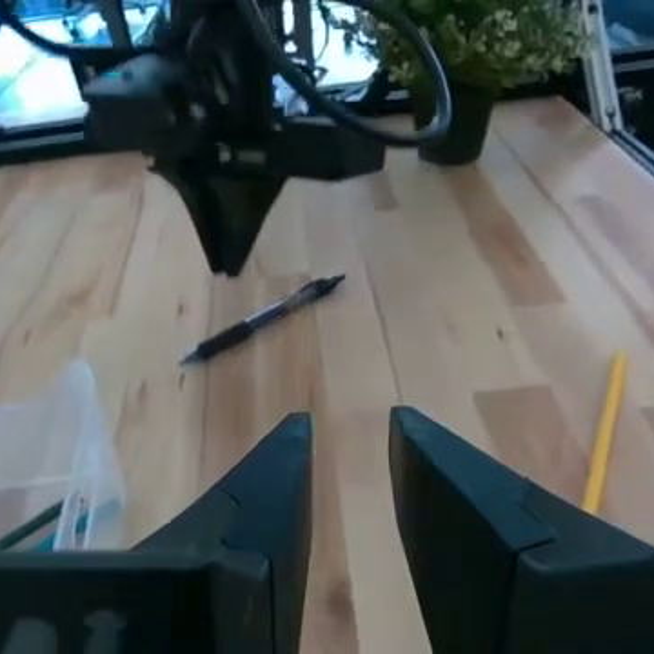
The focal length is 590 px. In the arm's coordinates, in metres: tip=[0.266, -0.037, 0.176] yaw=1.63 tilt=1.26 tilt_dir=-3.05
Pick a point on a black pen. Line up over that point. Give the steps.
Black pen: at (264, 318)
Going straight down, the gripper lands: below the picture
Offset right in the picture ~ -0.046 m
Offset up in the picture ~ 0.269 m
Picture right, in the arm's axes = (cos(yaw), sin(yaw)) = (cos(1.63), sin(1.63)) = (-0.059, 0.998)
Picture up, in the arm's axes = (-sin(yaw), cos(yaw)) = (-0.998, -0.059)
Move = offset right * picture right + offset up * picture up = -0.046 * (-0.059, 0.998) + 0.269 * (-0.998, -0.059) = (-0.266, -0.062) m
Target = tip + move = (0.266, -0.037) + (-0.266, -0.062) = (0.000, -0.099) m
Distance to move = sqrt((-0.266)**2 + (-0.062)**2) = 0.273 m
Lined up to begin with (within 0.02 m)? 0.273 >= 0.02, so no
